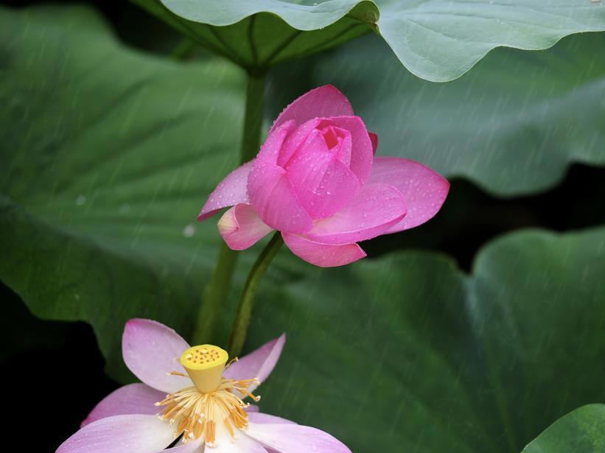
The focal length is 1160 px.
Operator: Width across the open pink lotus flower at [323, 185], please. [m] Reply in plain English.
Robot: Roughly 0.160 meters.
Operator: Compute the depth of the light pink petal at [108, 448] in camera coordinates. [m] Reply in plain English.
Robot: About 0.765 meters from the camera.
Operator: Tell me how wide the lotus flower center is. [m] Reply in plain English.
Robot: roughly 0.064 meters
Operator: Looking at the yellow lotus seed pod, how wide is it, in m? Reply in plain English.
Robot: Around 0.032 meters across.
